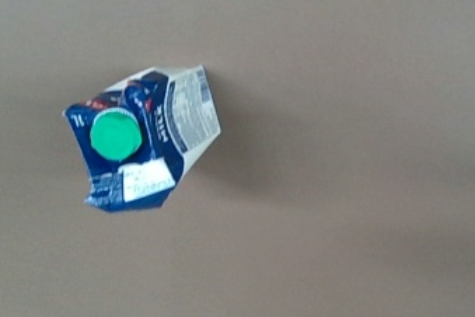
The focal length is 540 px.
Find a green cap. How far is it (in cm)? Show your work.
Position in the image: (115, 136)
Edge pixels: (97, 116), (133, 152)
Span in pixels = sqrt((133 - 97)^2 + (152 - 116)^2) = 51 px
Actual span: about 3.3 cm
Depth = focal length * actual span / span in pixels = 540 * 3.3 / 51 = 34.9 cm
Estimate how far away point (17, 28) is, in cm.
53.0
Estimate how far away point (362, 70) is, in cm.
53.8
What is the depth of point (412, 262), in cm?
58.9
